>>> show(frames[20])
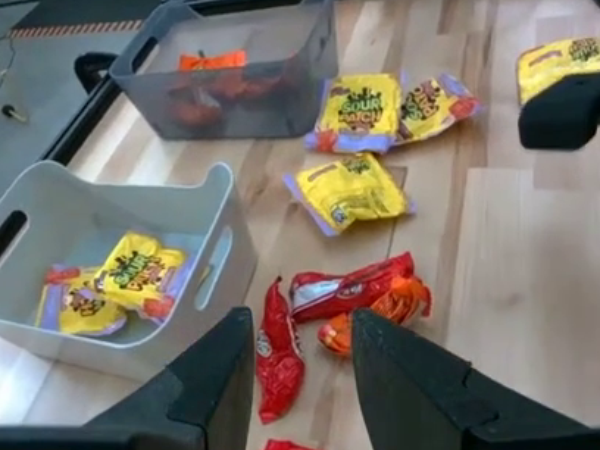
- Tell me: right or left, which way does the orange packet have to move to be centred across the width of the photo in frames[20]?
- left
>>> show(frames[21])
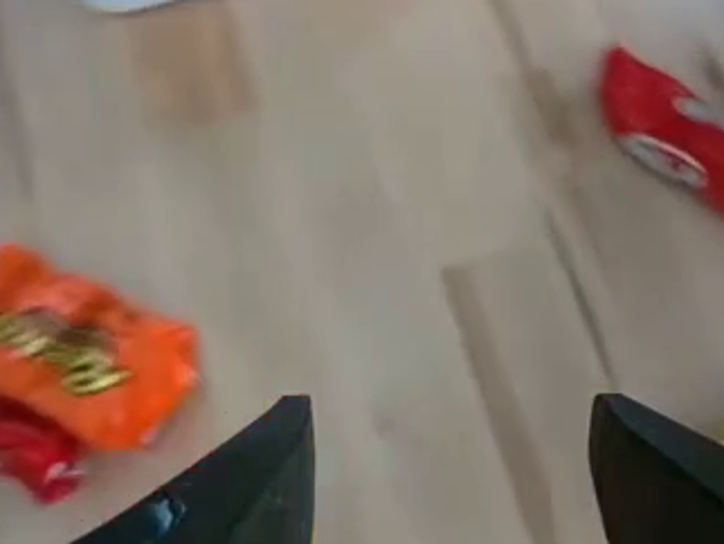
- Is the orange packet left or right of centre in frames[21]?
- left
